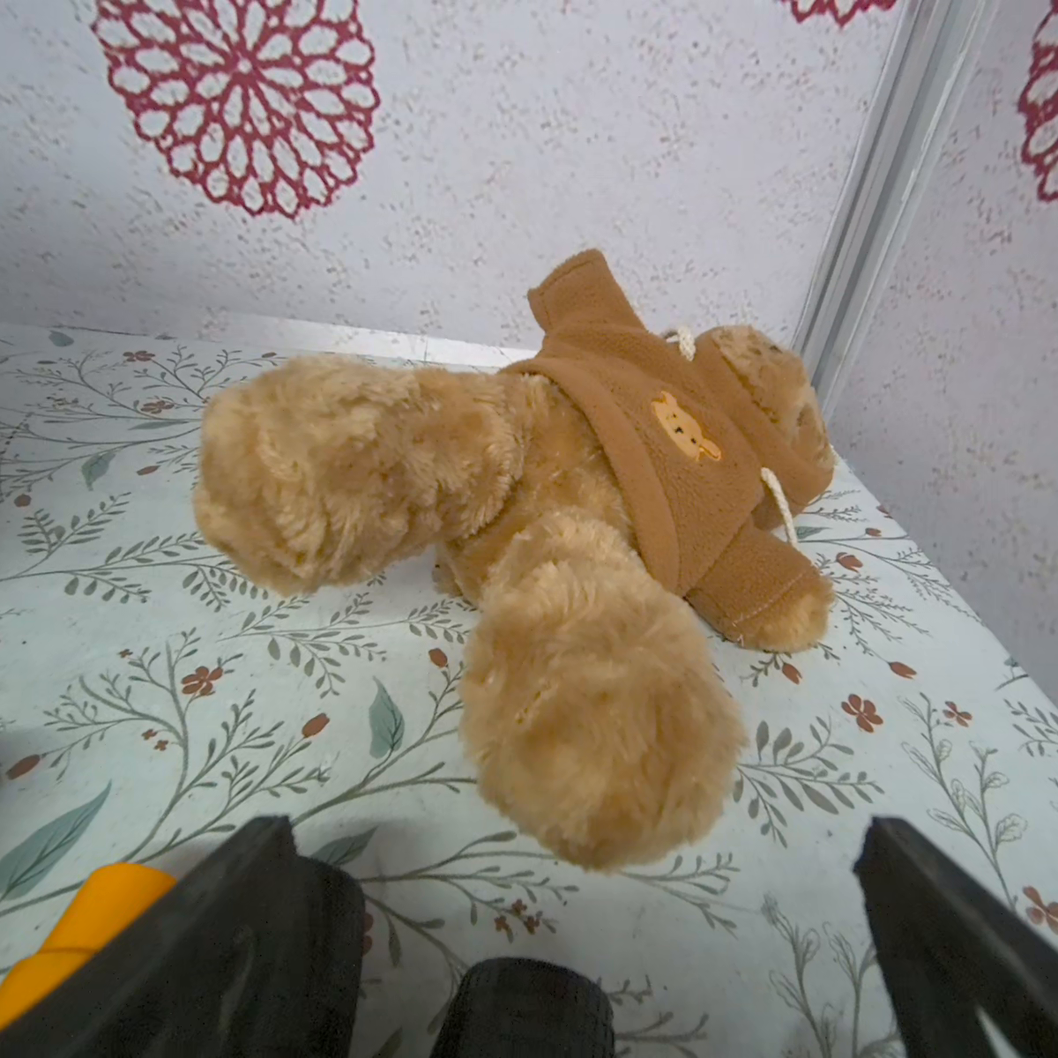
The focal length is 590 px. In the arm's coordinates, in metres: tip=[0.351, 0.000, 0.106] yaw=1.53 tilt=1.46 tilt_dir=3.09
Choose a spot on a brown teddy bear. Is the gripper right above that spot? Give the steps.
Brown teddy bear: at (594, 479)
Spot straight below the gripper: (550, 1012)
Offset right in the picture: about 0.006 m
Offset up in the picture: about 0.147 m
Picture right, in the arm's axes = (cos(yaw), sin(yaw)) = (cos(1.53), sin(1.53)) = (0.041, 0.999)
Picture up, in the arm's axes = (-sin(yaw), cos(yaw)) = (-0.999, 0.041)
Move = offset right * picture right + offset up * picture up = 0.006 * (0.041, 0.999) + 0.147 * (-0.999, 0.041) = (-0.147, 0.012) m
New position = tip + move = (0.351, 0.000) + (-0.147, 0.012) = (0.204, 0.012) m
Distance to move = sqrt((-0.147)^2 + 0.012^2) = 0.147 m
Lined up (within 0.02 m)? 0.147 >= 0.02, so no
